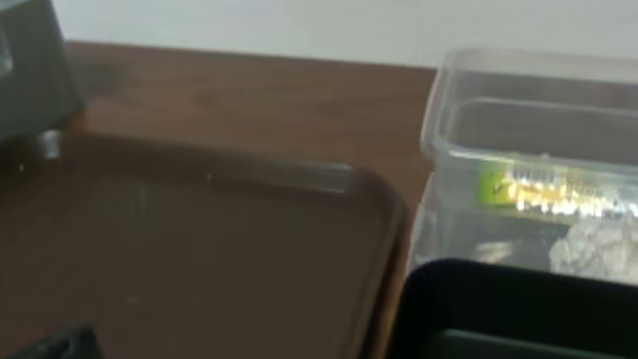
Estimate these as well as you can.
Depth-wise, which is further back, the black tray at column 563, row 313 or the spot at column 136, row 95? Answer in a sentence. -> Ranking the black tray at column 563, row 313 and the spot at column 136, row 95 by depth, the farther comes out as the spot at column 136, row 95.
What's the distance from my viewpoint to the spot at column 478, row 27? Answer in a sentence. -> From where the picture was taken, the spot at column 478, row 27 is about 577 mm away.
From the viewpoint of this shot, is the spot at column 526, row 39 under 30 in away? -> yes
